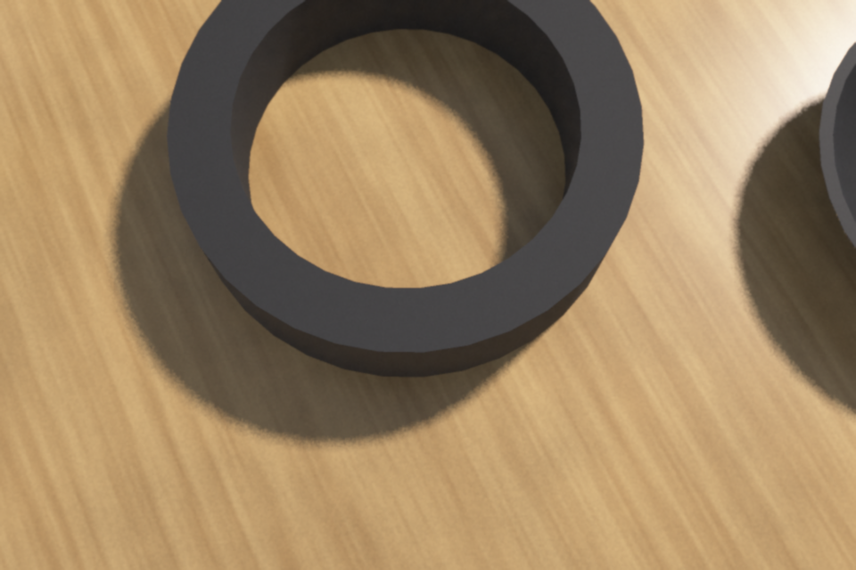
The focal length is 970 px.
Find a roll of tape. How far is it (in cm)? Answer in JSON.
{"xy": [405, 319], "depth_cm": 19.7}
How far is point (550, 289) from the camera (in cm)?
19.9
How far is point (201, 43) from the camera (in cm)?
21.5
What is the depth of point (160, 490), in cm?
21.0
